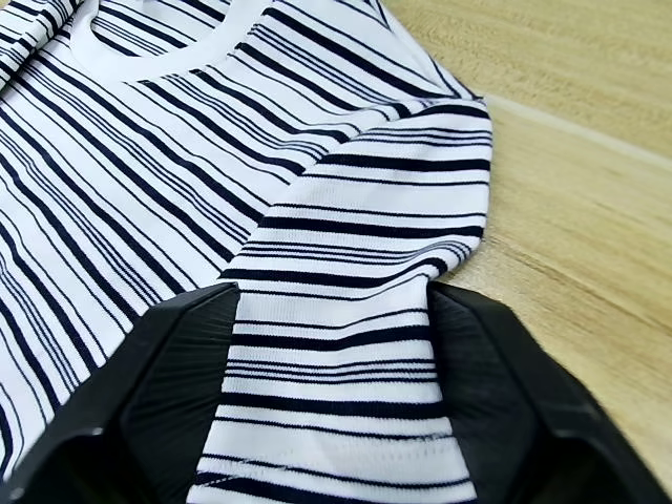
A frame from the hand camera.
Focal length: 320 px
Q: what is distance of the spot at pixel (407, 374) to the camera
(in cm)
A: 8.3 centimetres
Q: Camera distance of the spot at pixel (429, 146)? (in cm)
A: 10.9 centimetres
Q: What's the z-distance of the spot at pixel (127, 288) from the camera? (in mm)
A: 121 millimetres
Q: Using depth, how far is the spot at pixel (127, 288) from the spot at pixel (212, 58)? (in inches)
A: 4.3 inches
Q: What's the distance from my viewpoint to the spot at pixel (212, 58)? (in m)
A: 0.147 metres
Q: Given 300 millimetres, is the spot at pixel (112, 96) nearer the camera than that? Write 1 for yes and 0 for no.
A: 1
